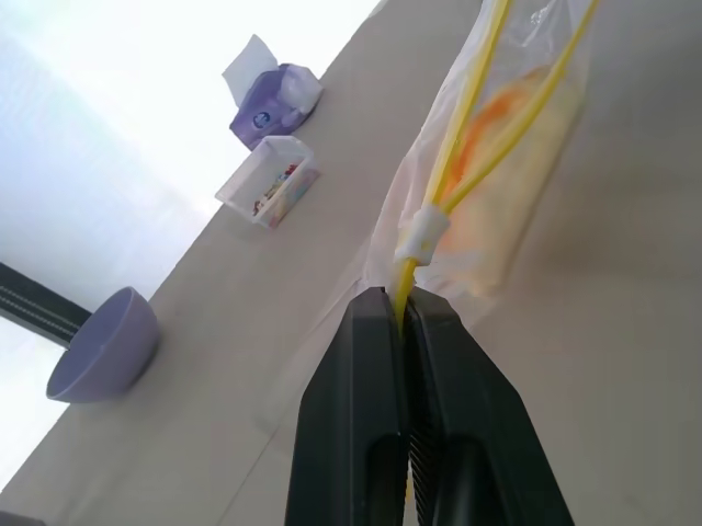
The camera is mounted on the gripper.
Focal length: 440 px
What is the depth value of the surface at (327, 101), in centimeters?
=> 61.5
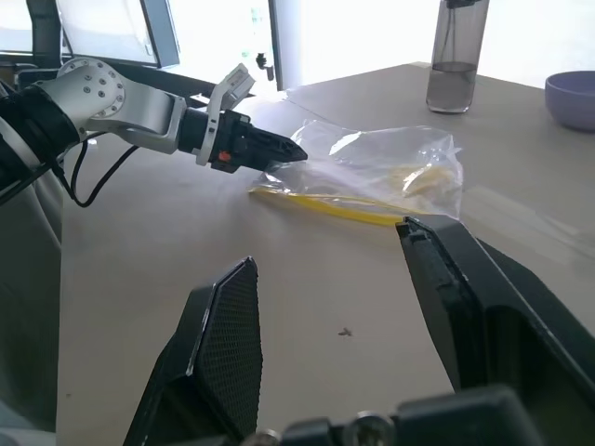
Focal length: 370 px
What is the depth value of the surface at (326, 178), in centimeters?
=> 40.1
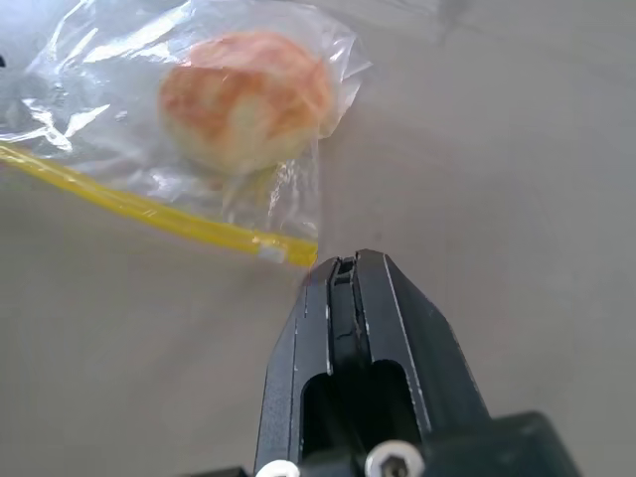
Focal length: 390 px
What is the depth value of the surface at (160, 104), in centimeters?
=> 17.7
